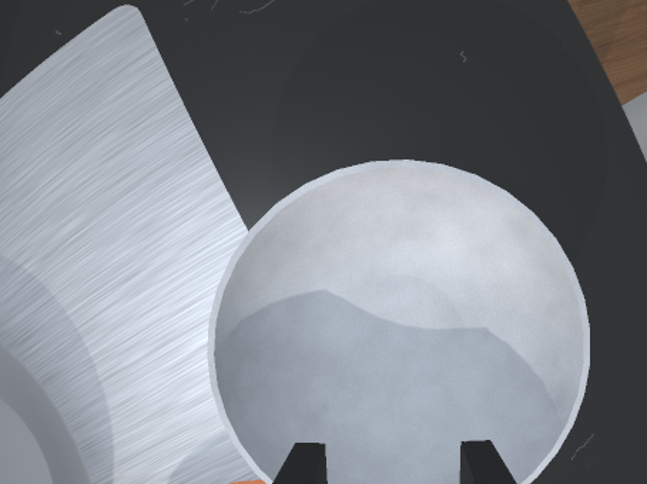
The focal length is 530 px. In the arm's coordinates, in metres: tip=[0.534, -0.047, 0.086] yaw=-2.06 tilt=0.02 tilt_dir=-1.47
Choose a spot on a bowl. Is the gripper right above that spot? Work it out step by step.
Bowl: pixel (398, 339)
Going straight down, the gripper lands at: (388, 374)
Gap right in the image ~ 0.005 m
Gap up in the image ~ 0.016 m
Image right, in the arm's axes = (cos(yaw), sin(yaw)) = (cos(-2.06), sin(-2.06)) = (-0.470, -0.883)
Image up, in the arm's axes = (-sin(yaw), cos(yaw)) = (0.883, -0.470)
Move = gap right * image right + gap up * image up = 0.005 * (-0.470, -0.883) + 0.016 * (0.883, -0.470) = (0.012, -0.012) m
Target = tip + move = (0.534, -0.047) + (0.012, -0.012) = (0.546, -0.059) m
Distance to move = sqrt(0.012**2 + (-0.012)**2) = 0.017 m
Lined up (within 0.02 m)? 0.017 < 0.02, so yes
